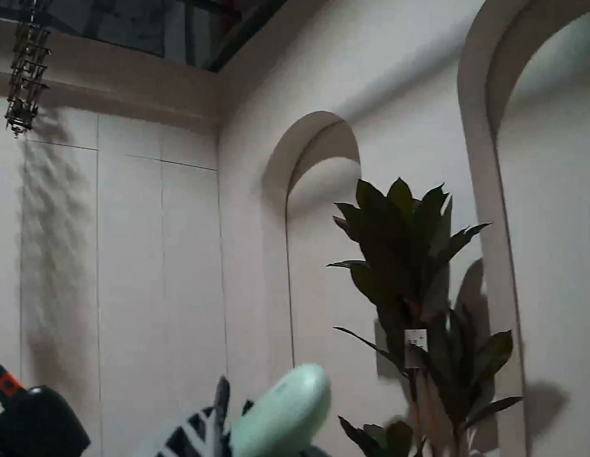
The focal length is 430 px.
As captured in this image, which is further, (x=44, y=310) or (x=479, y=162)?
(x=44, y=310)

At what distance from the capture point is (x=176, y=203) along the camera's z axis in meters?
2.67

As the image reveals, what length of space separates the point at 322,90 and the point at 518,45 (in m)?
0.91

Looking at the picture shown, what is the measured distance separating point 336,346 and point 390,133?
103.8 cm

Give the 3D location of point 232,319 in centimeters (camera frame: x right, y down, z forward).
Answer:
(-37.8, 55.2, 263.3)

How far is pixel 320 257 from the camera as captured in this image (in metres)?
2.37

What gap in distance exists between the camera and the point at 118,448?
2.01m

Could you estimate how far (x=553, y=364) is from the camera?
1.37 m

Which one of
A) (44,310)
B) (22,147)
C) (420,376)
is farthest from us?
(22,147)

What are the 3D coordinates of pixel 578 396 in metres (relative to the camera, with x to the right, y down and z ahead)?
(0.909, 0.505, 1.284)

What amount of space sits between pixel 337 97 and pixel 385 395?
1.37 metres

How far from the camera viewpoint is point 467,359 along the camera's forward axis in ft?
4.47

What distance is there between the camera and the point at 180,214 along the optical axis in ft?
8.73

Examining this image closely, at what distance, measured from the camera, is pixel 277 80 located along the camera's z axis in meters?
2.57

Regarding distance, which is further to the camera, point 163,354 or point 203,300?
point 203,300

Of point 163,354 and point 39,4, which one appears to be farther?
point 163,354

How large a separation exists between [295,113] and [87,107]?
1.23m

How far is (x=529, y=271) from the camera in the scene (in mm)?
1502

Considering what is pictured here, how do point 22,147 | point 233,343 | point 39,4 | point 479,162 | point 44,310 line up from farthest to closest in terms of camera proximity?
point 233,343 > point 22,147 > point 44,310 > point 39,4 > point 479,162

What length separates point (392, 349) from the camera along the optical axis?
1437mm

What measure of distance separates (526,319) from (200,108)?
2.37 m

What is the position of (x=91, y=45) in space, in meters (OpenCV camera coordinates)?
(-1.236, -1.171, 2.612)

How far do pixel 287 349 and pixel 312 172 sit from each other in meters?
1.02
